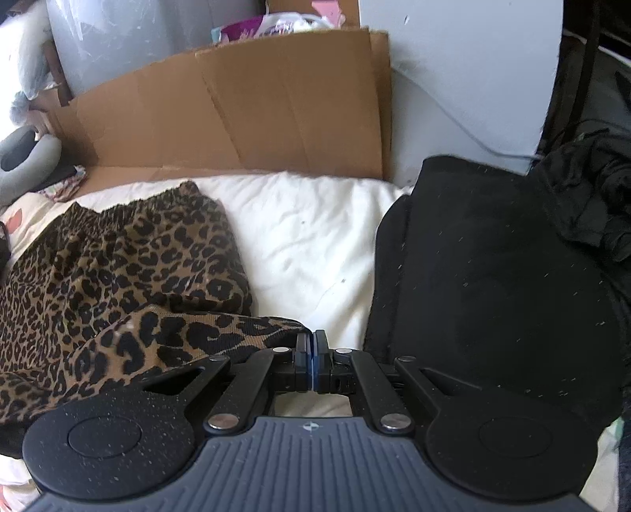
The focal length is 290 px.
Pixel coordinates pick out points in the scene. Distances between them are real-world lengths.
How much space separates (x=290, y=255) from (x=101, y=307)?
221 mm

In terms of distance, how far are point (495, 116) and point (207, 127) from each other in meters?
0.413

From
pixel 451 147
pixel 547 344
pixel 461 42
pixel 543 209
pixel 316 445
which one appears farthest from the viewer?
pixel 451 147

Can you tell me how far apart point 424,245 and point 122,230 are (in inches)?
13.48

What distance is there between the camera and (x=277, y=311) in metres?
0.263

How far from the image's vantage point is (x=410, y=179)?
37.2 centimetres

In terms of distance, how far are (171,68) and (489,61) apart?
44.1 cm

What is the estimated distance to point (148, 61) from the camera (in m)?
0.391

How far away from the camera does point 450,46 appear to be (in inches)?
8.77

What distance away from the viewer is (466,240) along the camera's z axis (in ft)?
0.783

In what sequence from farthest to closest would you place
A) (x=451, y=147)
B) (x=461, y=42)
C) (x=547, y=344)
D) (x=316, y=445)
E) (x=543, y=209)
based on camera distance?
(x=451, y=147) > (x=543, y=209) > (x=461, y=42) > (x=547, y=344) > (x=316, y=445)

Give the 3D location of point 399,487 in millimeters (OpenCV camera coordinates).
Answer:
(16, 39, 39)

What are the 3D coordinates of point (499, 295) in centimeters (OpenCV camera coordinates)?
(15.5, 2.3, 20.4)

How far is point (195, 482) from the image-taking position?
38mm

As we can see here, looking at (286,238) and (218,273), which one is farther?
(286,238)

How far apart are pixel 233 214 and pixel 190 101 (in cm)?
21.5

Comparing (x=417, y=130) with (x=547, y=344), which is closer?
(x=547, y=344)

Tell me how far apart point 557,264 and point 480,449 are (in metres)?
0.269

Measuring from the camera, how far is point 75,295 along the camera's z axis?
260mm

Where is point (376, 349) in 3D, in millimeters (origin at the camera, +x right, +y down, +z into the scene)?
(51, 64, 217)

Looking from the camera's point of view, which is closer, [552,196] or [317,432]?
[317,432]

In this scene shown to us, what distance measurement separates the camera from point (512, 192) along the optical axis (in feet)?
0.883

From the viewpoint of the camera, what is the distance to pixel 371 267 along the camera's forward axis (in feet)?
0.899
